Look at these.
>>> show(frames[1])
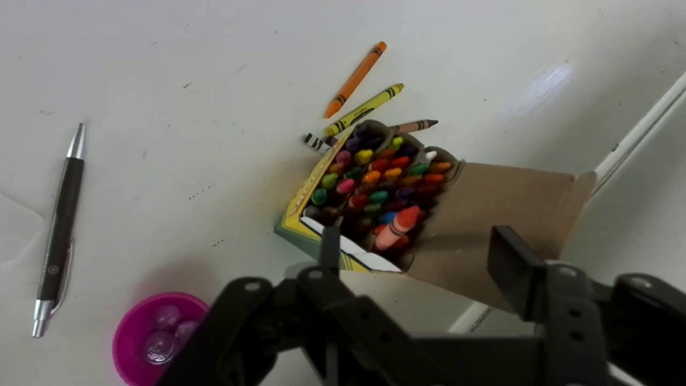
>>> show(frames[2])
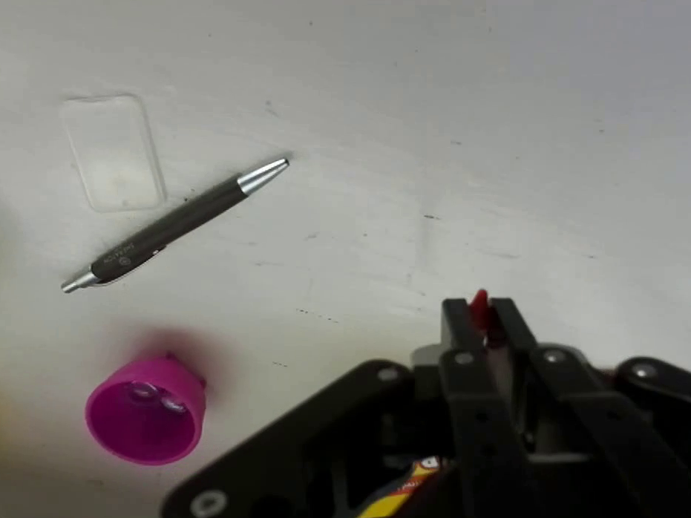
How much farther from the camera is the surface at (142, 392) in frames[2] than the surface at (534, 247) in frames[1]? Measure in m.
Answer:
0.143m
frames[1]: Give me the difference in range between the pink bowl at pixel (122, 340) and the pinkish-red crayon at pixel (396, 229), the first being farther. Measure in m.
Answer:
0.040m
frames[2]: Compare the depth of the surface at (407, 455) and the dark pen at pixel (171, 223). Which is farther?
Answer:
the dark pen at pixel (171, 223)
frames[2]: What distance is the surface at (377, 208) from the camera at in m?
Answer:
0.266m
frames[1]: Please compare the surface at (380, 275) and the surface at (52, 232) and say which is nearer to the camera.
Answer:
the surface at (52, 232)
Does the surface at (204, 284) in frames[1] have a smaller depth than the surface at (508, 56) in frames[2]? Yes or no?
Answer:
no
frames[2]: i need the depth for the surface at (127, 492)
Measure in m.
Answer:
0.359m
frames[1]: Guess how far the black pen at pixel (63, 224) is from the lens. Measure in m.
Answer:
0.250m
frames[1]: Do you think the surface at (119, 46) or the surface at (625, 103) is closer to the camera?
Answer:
the surface at (119, 46)
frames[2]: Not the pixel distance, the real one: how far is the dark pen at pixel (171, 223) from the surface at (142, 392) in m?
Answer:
0.107m
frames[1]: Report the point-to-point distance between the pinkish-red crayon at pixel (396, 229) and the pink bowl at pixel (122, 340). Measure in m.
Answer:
0.177m
